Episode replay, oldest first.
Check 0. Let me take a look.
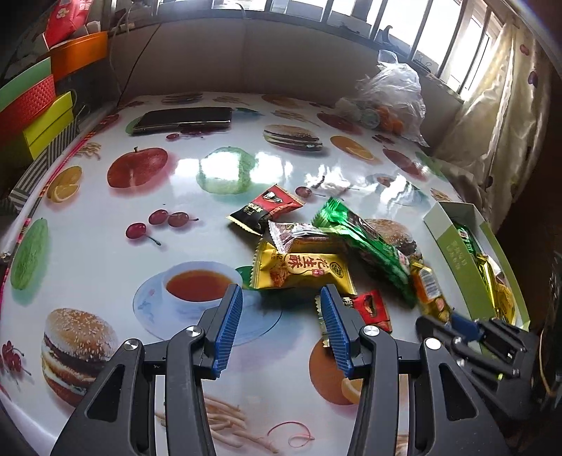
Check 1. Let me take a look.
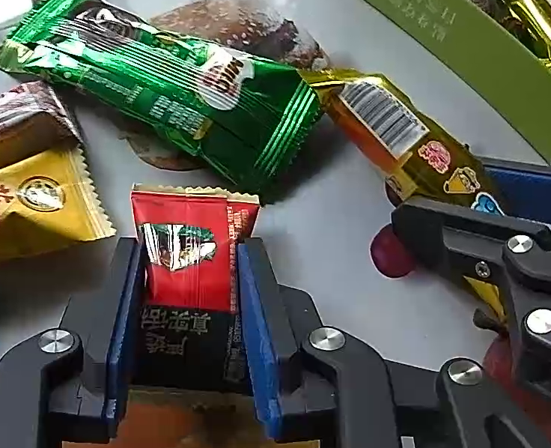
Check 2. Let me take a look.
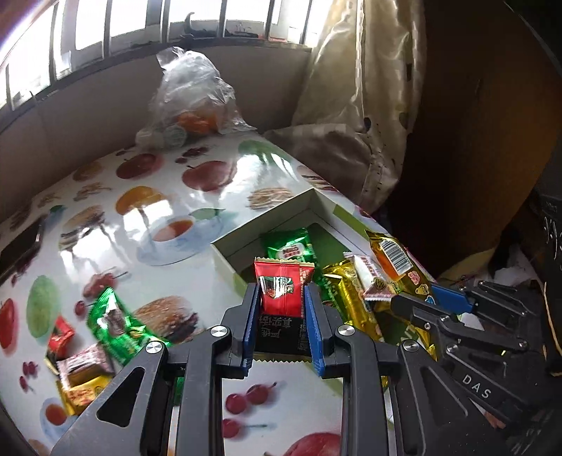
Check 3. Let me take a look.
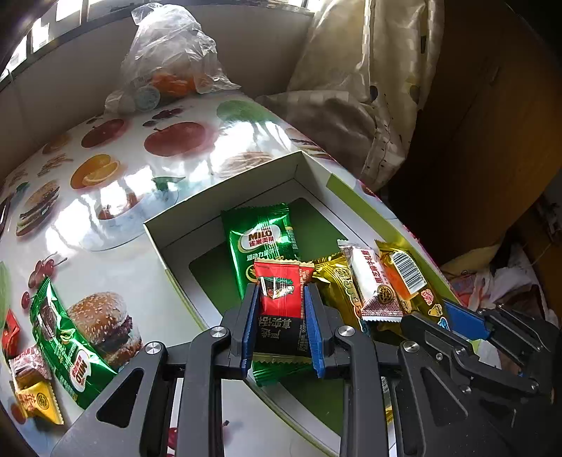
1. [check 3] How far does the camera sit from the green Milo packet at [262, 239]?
approximately 15.2 cm
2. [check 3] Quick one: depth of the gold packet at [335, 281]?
approximately 13.6 cm
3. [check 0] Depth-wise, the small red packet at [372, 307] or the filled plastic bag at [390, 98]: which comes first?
the small red packet
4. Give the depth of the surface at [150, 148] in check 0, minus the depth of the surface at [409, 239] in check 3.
3.3 cm
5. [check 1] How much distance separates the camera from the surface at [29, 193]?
approximately 12.3 cm
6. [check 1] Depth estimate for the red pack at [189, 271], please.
approximately 11.6 cm
